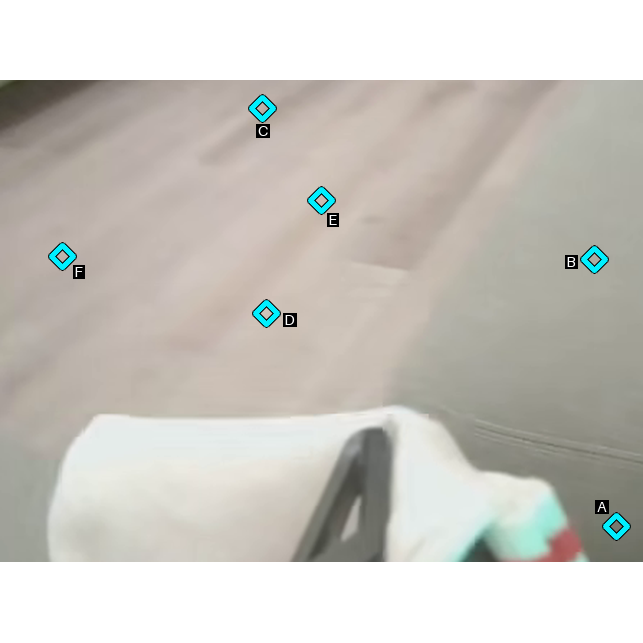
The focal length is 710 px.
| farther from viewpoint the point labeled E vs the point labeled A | point labeled E |
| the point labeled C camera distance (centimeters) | 202 |
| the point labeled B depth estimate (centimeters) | 51 |
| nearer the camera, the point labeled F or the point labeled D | point labeled D |
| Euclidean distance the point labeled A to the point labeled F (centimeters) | 133 |
